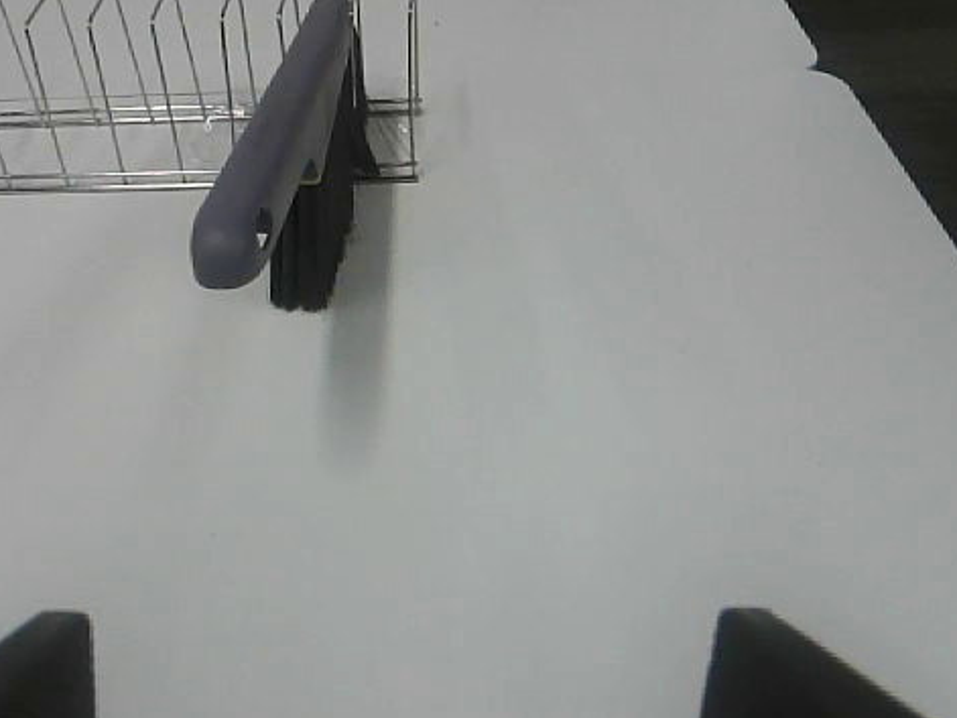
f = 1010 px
- Work out how far left or right the brush near (279, 139) is from the claw. Roughly is fine. Answer in a sentence.
- The left/right gap between the gripper fingers and the brush near (279, 139) measures 0.05 m left.
- What forward advance puts the fingertips level with the brush near (279, 139)? Roughly is fine. Answer in a sentence.
- The fingertips would draw level with the brush near (279, 139) after a forward move of 0.37 m.
